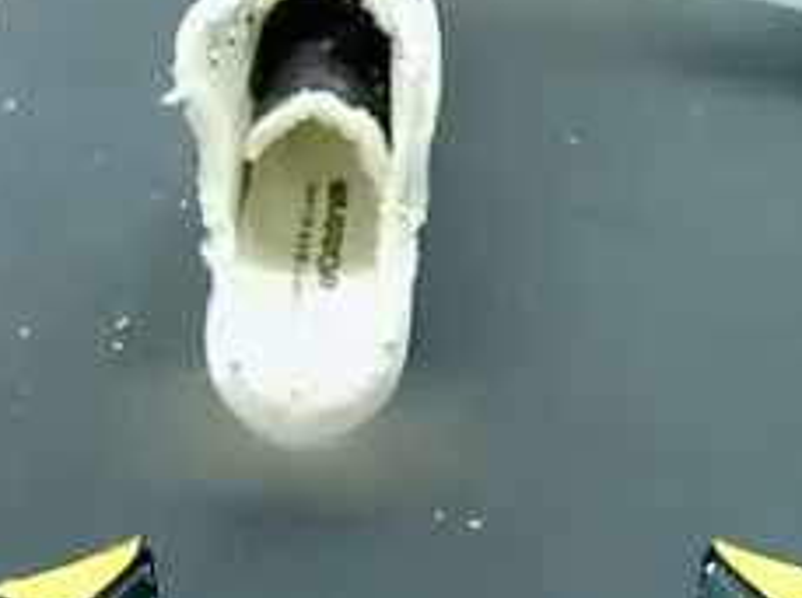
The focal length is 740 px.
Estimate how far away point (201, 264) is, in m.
0.303
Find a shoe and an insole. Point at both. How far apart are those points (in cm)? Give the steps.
Shoe: pixel (309, 47), depth ~ 28.3 cm
Insole: pixel (309, 197), depth ~ 30.3 cm
Difference in the image plane ~ 5.9 cm
Depth difference = 30.3 - 28.3 = 2.0 cm
Distance = sqrt(difference in the image plane**2 + depth difference**2) = sqrt(5.9**2 + 2.0**2) = 6.2 cm
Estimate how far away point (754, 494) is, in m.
0.306
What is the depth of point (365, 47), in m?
0.289
